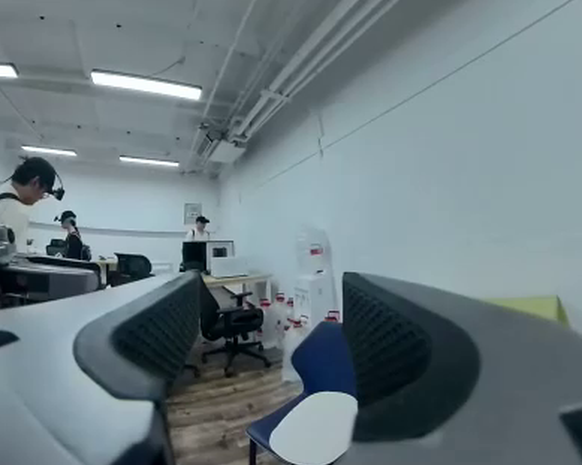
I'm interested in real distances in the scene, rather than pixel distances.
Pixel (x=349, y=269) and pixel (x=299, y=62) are 2.07 m apart.
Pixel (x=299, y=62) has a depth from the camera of 1.71 m.
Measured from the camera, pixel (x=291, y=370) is 2.11 m away.
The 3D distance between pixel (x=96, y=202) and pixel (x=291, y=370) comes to 6.26 m.
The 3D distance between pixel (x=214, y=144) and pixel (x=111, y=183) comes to 3.78 m.
